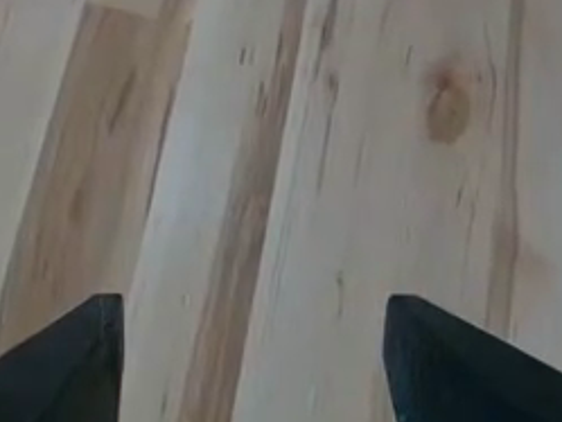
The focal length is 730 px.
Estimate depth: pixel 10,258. 25.3 cm.
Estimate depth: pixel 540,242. 30.5 cm.
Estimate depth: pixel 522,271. 29.9 cm.
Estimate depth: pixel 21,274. 25.3 cm.
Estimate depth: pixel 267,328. 26.9 cm.
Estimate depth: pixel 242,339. 26.6 cm.
